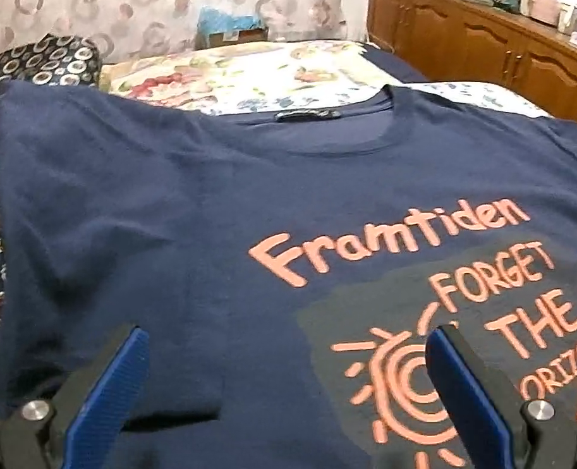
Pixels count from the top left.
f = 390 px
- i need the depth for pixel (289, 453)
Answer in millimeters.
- 135 mm
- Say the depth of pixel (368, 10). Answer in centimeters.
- 213 cm
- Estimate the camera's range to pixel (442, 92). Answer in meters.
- 0.41 m
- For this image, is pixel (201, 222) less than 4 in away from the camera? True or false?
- false
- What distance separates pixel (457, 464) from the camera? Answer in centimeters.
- 13 cm
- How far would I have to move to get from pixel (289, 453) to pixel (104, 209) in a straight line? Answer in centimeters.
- 15 cm
